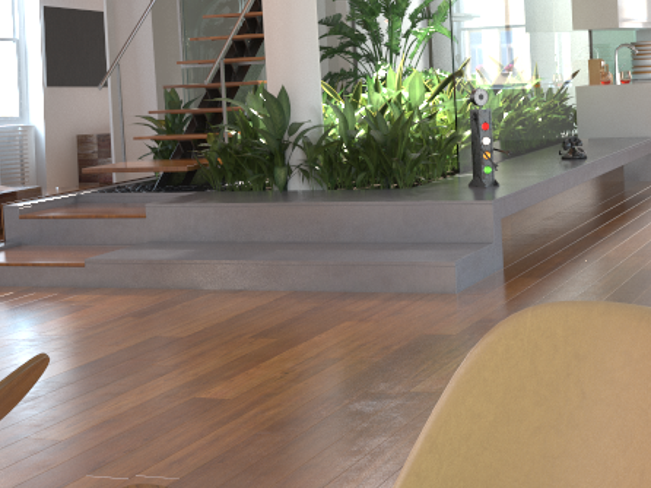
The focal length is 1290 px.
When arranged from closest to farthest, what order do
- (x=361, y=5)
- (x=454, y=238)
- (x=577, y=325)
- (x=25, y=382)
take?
1. (x=577, y=325)
2. (x=25, y=382)
3. (x=454, y=238)
4. (x=361, y=5)

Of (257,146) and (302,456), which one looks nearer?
(302,456)

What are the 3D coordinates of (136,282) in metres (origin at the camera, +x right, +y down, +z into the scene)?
(-0.98, 0.20, 6.91)

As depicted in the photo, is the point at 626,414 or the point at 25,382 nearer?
the point at 626,414

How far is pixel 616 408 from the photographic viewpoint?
6.11ft

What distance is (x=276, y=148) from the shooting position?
7685 millimetres

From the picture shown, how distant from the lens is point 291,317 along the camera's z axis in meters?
5.84

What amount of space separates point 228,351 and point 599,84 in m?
6.66

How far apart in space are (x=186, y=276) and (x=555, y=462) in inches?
196

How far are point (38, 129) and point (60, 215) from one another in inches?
189

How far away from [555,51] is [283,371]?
6.05m

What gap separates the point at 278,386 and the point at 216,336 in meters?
0.97

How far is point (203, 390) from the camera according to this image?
15.3ft

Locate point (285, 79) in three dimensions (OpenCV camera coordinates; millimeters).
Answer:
(-240, -981, 7735)

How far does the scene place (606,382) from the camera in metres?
1.90

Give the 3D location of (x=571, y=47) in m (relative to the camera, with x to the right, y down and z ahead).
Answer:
(2.06, -1.64, 10.63)

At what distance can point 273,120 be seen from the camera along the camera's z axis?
7.71m

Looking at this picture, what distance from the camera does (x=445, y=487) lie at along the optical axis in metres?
1.97

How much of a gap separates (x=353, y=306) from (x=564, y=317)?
13.3 feet

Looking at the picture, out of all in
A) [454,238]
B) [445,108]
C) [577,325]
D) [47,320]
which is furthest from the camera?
[445,108]

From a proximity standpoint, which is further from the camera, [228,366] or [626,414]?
[228,366]

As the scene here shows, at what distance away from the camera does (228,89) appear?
9130 millimetres

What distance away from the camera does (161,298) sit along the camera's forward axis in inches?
258
